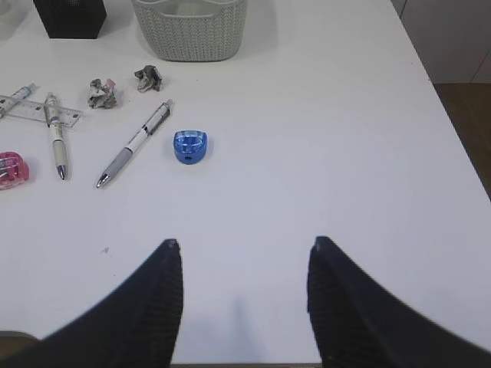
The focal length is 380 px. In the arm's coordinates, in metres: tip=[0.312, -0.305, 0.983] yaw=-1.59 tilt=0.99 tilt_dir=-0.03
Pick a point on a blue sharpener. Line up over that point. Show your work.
Blue sharpener: at (189, 146)
Where the gripper would land: (236, 346)
Offset right in the picture ≈ -0.051 m
Offset up in the picture ≈ 0.201 m
Picture right, in the arm's axes = (cos(yaw), sin(yaw)) = (cos(-1.59), sin(-1.59)) = (-0.019, -1.000)
Picture up, in the arm's axes = (-sin(yaw), cos(yaw)) = (1.000, -0.019)
Move = offset right · picture right + offset up · picture up = -0.051 · (-0.019, -1.000) + 0.201 · (1.000, -0.019) = (0.202, 0.047) m
Goal = tip + move = (0.312, -0.305) + (0.202, 0.047) = (0.514, -0.258) m
Distance to move = √(0.202² + 0.047²) = 0.207 m
Lined up before the move (within 0.02 m)? 0.207 ≥ 0.02, so no
